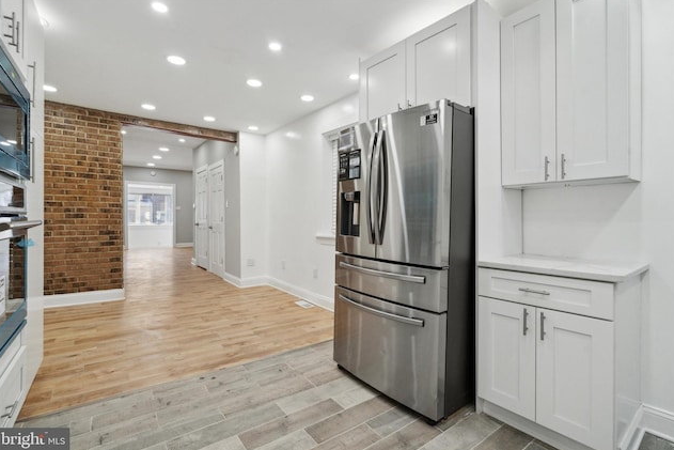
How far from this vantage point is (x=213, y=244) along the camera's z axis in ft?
22.0

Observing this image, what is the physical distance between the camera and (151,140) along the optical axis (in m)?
6.77

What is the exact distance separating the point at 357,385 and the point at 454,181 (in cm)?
151

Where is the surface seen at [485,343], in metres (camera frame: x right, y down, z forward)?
(0.86, 0.68, 1.91)

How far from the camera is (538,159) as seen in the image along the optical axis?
6.51ft

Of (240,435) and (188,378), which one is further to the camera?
(188,378)

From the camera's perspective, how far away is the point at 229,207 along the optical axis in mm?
5944

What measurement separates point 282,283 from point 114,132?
3.19 meters

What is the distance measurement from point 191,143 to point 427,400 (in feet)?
22.7

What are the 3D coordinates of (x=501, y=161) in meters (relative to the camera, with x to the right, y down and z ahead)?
(1.07, -0.41, 2.16)

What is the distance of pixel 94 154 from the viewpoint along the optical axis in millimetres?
4440

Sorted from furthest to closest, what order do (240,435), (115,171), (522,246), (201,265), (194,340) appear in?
(201,265)
(115,171)
(194,340)
(522,246)
(240,435)

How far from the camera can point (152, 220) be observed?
11738 millimetres

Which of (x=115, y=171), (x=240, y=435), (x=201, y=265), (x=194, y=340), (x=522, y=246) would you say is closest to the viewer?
(x=240, y=435)

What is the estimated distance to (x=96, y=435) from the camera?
1753 millimetres

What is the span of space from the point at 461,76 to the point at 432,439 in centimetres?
207

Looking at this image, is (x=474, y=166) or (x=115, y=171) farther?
(x=115, y=171)

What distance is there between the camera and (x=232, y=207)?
580cm

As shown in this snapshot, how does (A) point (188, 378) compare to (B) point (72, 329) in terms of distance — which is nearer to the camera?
(A) point (188, 378)

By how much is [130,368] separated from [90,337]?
3.34 feet

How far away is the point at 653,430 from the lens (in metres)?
1.80

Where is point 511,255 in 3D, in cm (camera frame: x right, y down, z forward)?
(115, 20, 218)

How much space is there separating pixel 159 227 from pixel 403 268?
11820mm
